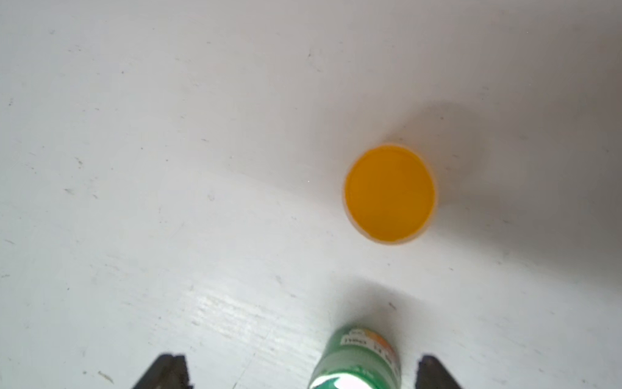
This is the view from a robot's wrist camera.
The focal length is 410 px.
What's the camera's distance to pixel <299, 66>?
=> Approximately 0.180 metres.
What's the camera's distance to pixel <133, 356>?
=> Approximately 0.213 metres.
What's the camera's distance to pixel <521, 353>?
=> Approximately 0.171 metres.
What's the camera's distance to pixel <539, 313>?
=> Approximately 0.169 metres.
